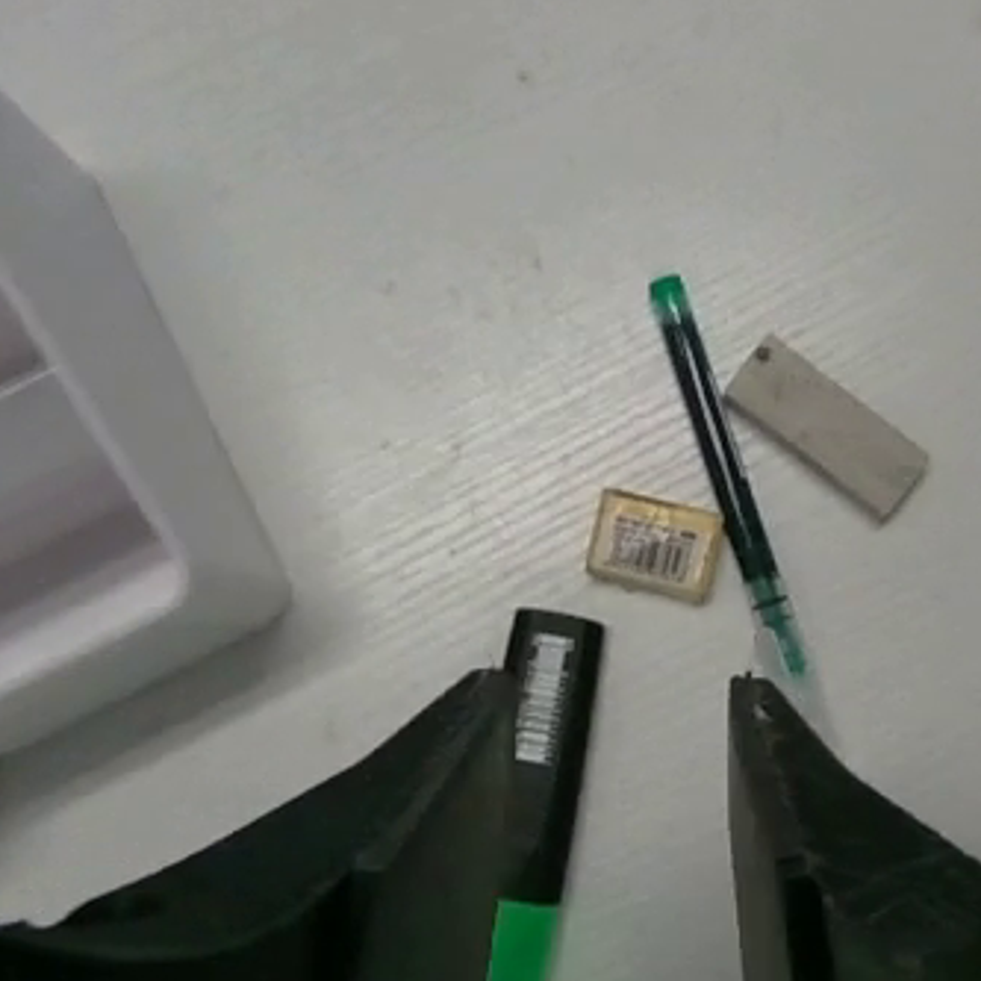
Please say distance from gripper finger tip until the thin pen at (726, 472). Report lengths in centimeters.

16.5 cm.

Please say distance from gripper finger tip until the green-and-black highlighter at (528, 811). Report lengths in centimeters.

15.0 cm.

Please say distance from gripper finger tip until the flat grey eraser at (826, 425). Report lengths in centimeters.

17.0 cm.

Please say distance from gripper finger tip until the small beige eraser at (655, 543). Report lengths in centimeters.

15.0 cm.

